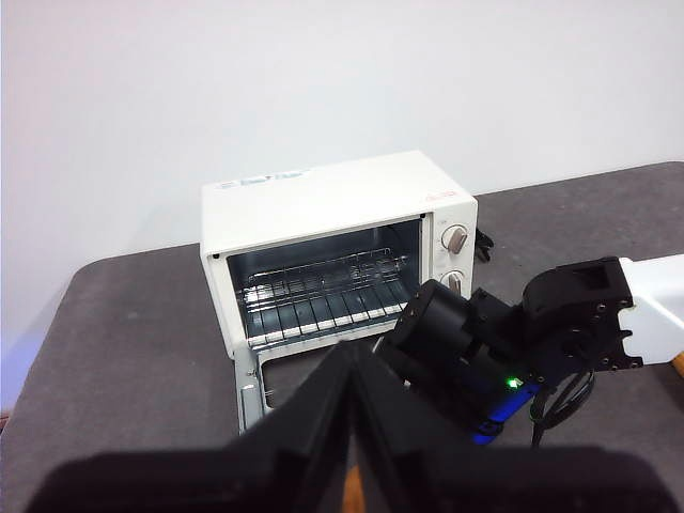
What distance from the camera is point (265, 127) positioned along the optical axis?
91.9cm

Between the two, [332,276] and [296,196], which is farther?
[332,276]

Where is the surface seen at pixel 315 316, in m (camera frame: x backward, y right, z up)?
(-0.709, -0.050, -0.087)

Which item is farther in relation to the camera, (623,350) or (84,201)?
(84,201)

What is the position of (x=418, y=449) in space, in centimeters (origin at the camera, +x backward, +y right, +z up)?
(-7.6, 1.1, -3.0)

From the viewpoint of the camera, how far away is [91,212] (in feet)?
3.029

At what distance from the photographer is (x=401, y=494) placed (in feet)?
0.219

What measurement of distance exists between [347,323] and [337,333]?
0.022 meters

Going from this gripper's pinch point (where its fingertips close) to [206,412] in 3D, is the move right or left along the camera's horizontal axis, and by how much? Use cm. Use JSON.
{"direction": "left", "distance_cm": 18.6}

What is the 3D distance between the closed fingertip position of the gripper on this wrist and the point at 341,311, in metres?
0.598

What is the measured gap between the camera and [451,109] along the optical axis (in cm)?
98.3

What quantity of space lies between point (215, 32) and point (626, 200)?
0.869 m

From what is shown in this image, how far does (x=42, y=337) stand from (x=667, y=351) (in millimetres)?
1103

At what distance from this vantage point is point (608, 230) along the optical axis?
929 millimetres

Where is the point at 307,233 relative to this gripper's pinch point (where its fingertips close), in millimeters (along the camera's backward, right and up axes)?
(-469, -53, 59)

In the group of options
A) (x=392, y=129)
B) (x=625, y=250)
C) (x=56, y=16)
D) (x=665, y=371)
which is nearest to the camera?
(x=665, y=371)

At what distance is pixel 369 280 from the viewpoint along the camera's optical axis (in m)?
0.780

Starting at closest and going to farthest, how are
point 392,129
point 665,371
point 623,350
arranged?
point 623,350
point 665,371
point 392,129

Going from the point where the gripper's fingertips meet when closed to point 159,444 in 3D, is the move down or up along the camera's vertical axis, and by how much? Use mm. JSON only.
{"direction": "down", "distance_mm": 197}

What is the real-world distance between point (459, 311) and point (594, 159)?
92.2 cm

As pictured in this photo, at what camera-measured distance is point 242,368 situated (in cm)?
62.6

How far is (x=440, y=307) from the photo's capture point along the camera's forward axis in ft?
1.253

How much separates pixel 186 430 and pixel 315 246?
34.9 centimetres

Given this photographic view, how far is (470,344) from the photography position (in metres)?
0.380

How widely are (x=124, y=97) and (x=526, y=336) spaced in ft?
2.551

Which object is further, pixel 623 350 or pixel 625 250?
pixel 625 250

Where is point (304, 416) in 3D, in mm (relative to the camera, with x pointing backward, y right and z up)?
(-89, -8, -29)
